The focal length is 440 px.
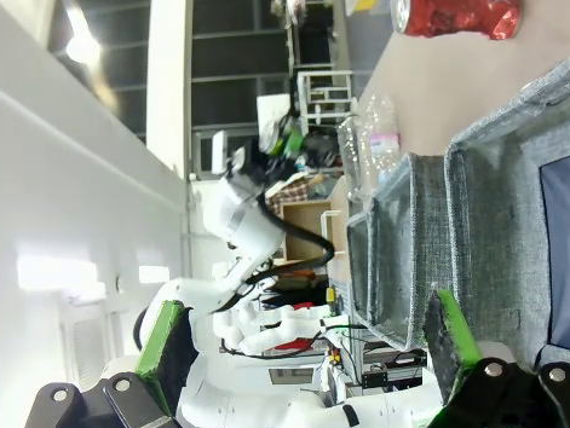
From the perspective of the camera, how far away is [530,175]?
35.6 centimetres

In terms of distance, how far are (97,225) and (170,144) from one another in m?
2.27

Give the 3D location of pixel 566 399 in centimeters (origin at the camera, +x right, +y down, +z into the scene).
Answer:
(6.3, 4.3, 7.9)

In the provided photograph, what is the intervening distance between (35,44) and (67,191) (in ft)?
3.47

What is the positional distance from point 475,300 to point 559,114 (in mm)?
183

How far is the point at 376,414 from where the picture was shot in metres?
0.96

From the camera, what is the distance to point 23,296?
229.2 cm

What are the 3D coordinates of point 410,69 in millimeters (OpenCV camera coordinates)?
(218, -250, 716)

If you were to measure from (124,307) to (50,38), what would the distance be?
2.90 meters

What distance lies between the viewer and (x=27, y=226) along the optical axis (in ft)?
7.82

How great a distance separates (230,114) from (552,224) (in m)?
5.69

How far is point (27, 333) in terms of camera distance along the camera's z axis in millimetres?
2265

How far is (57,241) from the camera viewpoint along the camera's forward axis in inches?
107.51

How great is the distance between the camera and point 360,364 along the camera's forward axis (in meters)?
2.27

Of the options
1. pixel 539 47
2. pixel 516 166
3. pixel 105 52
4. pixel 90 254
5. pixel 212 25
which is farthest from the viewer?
pixel 212 25

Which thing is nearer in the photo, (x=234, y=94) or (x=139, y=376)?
(x=139, y=376)

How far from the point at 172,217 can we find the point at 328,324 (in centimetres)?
344.7

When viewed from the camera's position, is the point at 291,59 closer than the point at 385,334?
No

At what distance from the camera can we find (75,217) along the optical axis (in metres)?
3.00

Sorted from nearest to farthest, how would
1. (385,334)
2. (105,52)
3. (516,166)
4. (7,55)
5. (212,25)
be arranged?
1. (516,166)
2. (385,334)
3. (7,55)
4. (105,52)
5. (212,25)

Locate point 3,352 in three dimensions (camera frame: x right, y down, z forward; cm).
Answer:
(-155.8, 77.2, 201.3)

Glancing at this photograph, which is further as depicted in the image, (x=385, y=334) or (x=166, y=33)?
(x=166, y=33)

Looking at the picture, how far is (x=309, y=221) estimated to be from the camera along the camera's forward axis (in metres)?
2.79
